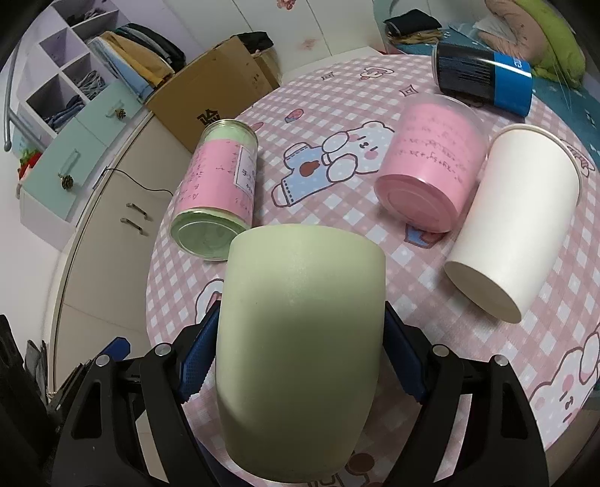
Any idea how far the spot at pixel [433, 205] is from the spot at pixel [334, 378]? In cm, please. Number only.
9.5
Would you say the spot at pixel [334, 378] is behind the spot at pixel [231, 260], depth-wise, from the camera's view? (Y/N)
N
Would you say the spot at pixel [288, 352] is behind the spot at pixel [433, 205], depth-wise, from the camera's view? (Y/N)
N
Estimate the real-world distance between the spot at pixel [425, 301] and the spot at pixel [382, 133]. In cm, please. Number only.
15.9
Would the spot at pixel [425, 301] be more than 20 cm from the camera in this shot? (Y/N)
N
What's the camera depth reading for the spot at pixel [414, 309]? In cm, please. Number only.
12.0
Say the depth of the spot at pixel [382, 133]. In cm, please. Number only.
19.4
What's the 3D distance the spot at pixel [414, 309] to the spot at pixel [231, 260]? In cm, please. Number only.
10.4
